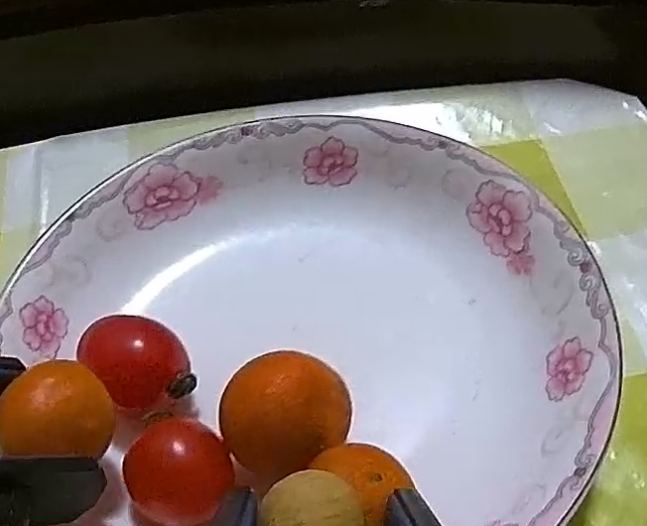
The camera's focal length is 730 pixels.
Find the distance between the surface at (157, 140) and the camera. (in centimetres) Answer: 30.4 cm
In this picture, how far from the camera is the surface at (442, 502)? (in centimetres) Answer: 18.4 cm
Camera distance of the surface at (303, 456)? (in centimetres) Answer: 18.0 cm
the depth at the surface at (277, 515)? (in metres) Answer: 0.140 m
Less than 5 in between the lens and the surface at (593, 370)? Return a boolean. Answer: false
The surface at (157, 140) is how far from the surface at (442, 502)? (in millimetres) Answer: 194 mm
